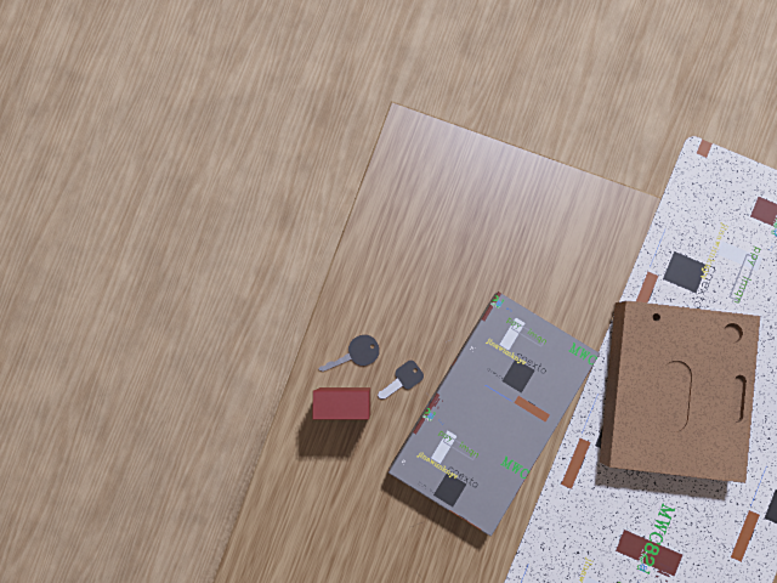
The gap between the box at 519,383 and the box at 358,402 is 39 millimetres.
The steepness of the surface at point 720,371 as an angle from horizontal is 0 deg.
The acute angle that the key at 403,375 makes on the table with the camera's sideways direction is 36 deg.
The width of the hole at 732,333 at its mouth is 17 millimetres.
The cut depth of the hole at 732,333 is 7 millimetres.
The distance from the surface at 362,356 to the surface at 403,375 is 42 millimetres.
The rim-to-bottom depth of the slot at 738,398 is 8 millimetres.
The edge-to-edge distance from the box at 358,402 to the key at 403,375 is 6 millimetres.
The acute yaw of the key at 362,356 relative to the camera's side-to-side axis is 32 deg.
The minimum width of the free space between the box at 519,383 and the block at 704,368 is 16 millimetres.
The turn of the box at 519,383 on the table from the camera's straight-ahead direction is 33 deg.
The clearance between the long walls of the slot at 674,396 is 27 millimetres.
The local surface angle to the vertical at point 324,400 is 90 deg.
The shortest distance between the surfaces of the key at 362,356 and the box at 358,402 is 15 millimetres.
